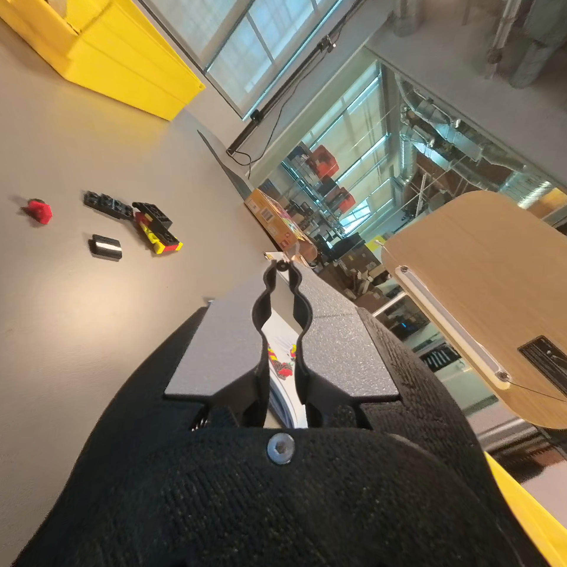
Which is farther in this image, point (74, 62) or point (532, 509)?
point (74, 62)

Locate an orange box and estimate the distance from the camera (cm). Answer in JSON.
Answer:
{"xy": [273, 219], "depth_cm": 53.4}

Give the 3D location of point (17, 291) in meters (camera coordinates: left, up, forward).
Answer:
(0.128, -0.004, 0.115)

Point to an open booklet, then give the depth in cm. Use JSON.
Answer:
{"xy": [282, 362], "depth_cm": 22.7}

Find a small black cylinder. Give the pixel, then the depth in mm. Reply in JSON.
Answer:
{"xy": [105, 248], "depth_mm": 164}

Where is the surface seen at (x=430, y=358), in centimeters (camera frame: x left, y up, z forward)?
(-287.1, -145.4, 464.0)

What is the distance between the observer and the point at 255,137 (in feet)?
11.02

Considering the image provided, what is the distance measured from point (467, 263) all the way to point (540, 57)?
2918mm

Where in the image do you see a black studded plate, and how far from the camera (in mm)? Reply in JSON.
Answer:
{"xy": [107, 205], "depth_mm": 191}

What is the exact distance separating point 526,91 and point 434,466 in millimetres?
3543

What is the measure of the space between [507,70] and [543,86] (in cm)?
34.6

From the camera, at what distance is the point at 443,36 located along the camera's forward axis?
2.52 metres

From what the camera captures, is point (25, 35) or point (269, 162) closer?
point (25, 35)

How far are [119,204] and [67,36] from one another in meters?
0.22

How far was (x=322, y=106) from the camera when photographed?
327.1 cm

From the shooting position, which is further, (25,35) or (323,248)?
(323,248)

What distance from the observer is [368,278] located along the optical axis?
166.53 inches

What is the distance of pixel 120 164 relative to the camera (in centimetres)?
25.8

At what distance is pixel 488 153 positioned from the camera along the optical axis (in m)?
2.97

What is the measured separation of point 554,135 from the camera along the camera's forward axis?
207.3 centimetres

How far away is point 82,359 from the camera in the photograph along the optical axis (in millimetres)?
117

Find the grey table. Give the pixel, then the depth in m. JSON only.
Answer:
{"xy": [76, 306], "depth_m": 0.131}
